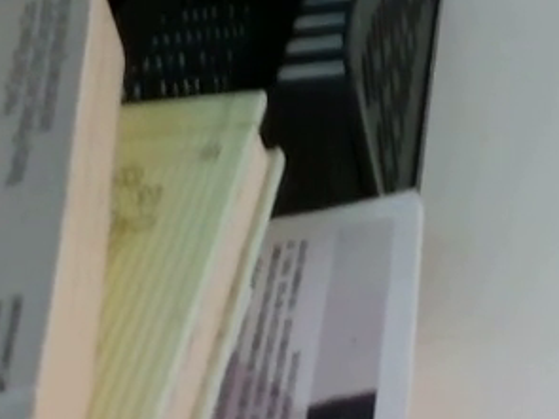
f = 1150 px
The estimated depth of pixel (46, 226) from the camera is 24.9 cm.
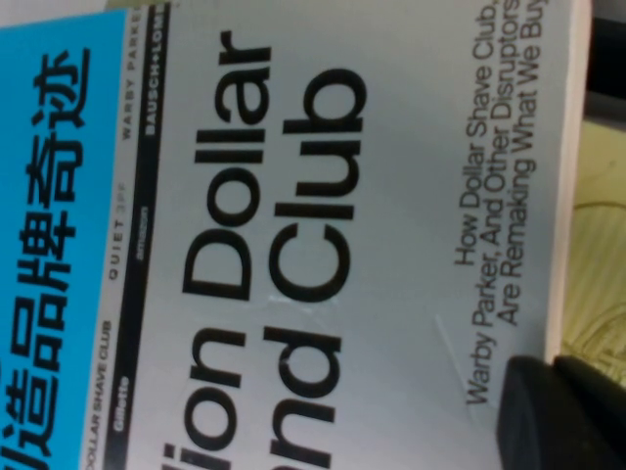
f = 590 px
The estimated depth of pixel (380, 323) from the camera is 14.9 cm.
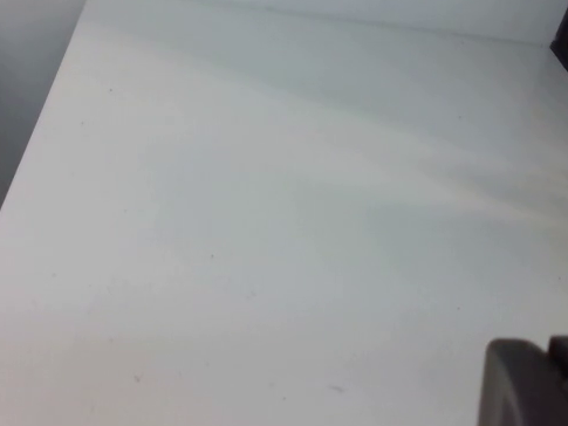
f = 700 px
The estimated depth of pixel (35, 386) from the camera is 26.1 cm.
